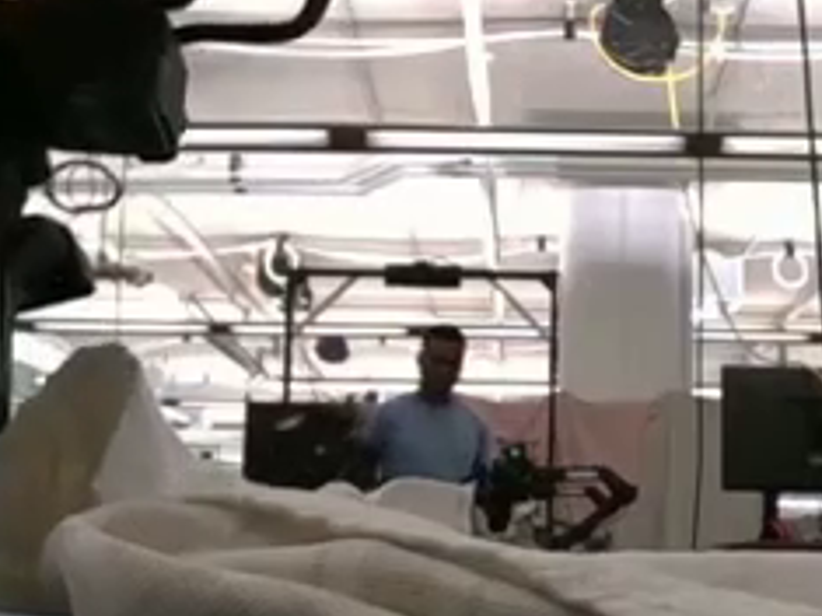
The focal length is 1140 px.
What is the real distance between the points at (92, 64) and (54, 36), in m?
0.015
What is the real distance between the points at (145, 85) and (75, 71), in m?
0.021
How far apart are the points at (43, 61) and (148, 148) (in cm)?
4.9
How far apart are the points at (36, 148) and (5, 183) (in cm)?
5.4
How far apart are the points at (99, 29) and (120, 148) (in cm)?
4.7
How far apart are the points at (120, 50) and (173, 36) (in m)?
0.022
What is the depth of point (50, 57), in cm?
34.4
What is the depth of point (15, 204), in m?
0.345
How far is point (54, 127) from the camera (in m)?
0.375
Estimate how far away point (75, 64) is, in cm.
34.4
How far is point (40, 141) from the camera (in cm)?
38.5
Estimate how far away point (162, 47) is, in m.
0.355
